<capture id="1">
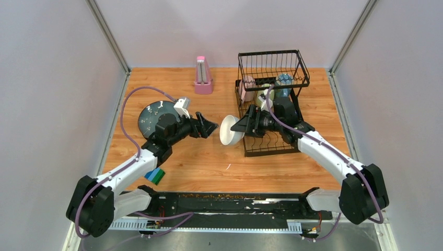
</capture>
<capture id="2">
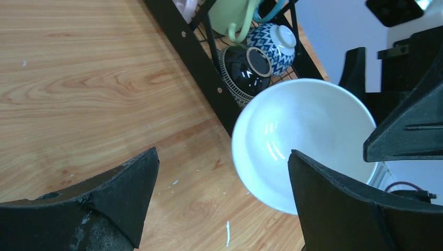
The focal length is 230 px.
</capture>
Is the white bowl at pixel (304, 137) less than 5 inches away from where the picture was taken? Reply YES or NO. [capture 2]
NO
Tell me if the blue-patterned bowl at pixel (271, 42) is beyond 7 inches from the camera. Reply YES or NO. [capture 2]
YES
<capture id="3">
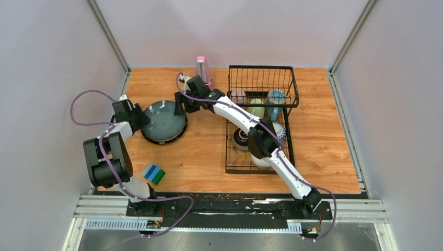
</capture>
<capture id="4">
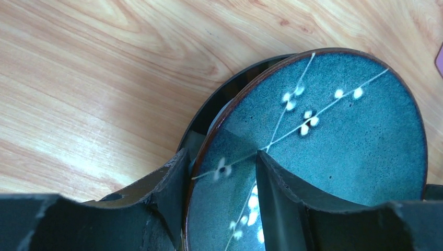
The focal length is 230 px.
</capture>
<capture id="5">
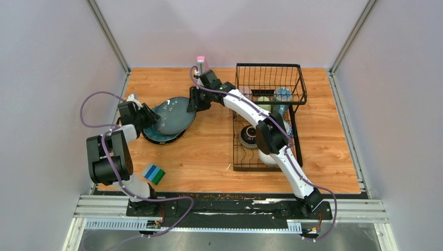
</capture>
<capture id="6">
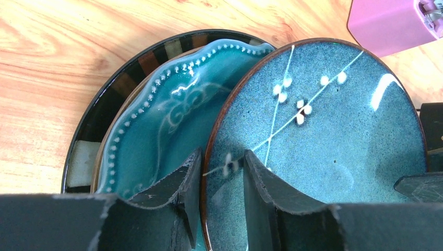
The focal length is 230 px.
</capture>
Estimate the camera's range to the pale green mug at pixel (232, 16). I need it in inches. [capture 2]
It's 15 inches away.
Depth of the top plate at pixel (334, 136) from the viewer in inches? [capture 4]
Depth: 7 inches.
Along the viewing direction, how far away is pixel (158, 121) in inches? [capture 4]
It's about 7 inches away.
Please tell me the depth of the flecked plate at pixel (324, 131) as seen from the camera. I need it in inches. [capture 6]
The depth is 7 inches.
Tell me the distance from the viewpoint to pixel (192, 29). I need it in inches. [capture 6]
7 inches or so.
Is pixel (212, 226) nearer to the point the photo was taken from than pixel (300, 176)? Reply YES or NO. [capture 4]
YES
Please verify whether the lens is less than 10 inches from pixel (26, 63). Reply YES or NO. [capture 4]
YES
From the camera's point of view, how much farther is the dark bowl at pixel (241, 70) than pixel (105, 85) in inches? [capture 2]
Roughly 2 inches.
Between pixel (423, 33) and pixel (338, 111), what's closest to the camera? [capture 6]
Pixel (338, 111) is in front.
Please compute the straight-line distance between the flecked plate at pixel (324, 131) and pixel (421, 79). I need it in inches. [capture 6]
I get 14 inches.
